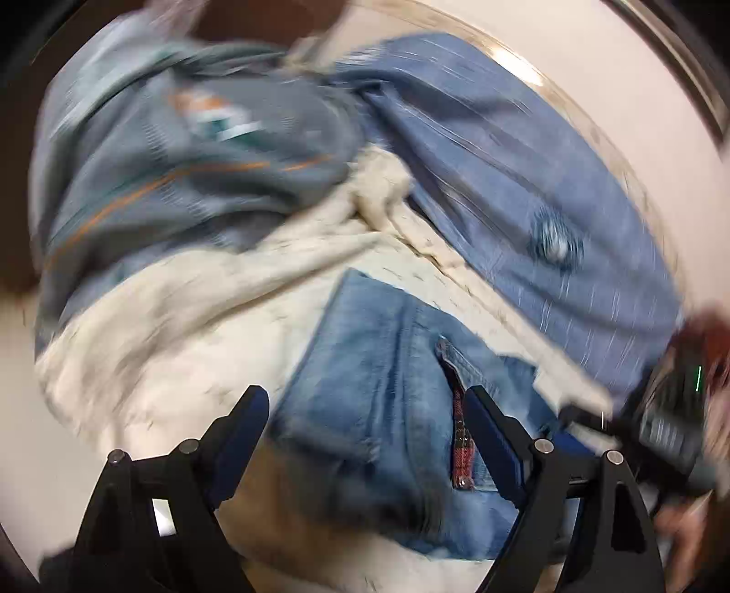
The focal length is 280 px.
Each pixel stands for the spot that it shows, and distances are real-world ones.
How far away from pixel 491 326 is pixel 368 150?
327 mm

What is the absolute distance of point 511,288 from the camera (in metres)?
0.487

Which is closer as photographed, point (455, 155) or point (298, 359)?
point (298, 359)

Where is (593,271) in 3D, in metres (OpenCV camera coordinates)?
(0.503, -0.090, 0.454)

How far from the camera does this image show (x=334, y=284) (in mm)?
271

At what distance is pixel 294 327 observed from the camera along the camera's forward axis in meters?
0.215

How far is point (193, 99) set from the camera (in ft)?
0.461

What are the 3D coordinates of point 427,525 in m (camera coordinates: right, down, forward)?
(0.040, 0.132, 0.134)

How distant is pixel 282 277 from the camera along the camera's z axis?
0.720 feet

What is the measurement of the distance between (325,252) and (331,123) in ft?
0.812

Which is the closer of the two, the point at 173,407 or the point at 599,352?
the point at 173,407

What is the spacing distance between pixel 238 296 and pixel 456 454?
0.617 ft

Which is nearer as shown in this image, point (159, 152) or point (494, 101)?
point (159, 152)

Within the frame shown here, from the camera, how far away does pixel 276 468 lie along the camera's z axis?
144 millimetres

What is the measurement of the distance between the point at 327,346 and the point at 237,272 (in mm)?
85

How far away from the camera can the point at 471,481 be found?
15.7cm

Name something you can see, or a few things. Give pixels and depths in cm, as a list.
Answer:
- round badge (557, 245): 45.6 cm

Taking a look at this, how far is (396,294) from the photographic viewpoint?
0.726 ft
